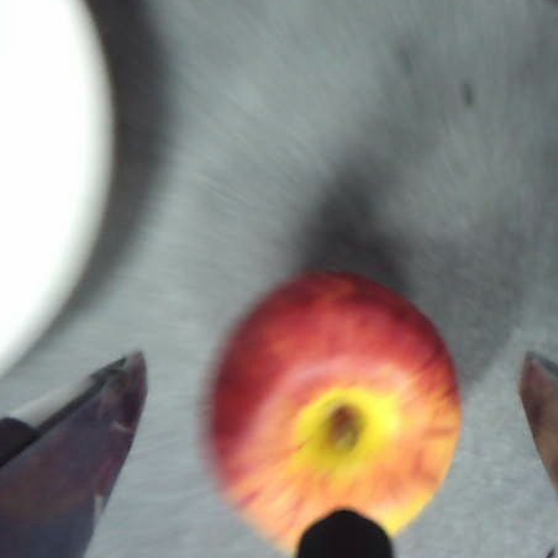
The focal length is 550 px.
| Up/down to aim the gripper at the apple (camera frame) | Down |
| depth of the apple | 138 mm |
